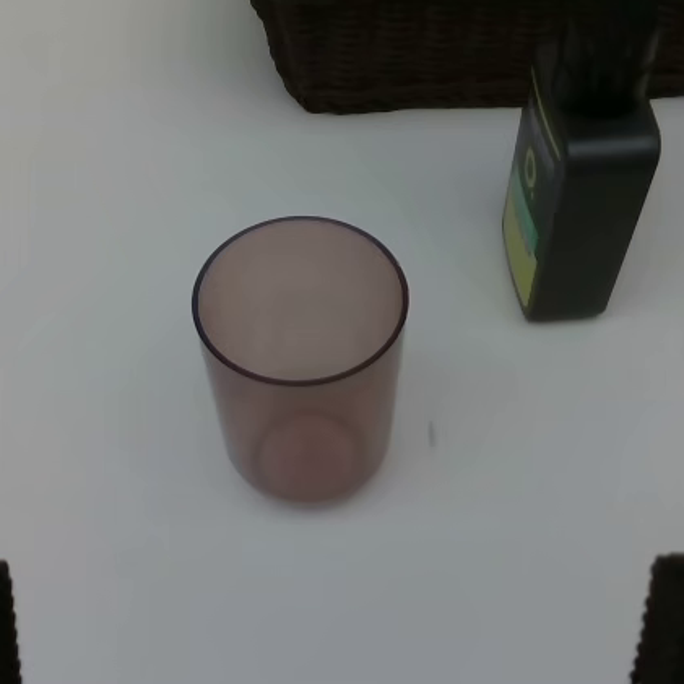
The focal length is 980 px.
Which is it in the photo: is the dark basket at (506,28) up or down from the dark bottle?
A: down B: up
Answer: B: up
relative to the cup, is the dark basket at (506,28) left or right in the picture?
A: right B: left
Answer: A: right
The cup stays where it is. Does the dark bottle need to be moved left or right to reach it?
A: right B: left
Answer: B: left
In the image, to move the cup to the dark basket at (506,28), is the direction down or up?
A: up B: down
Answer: A: up
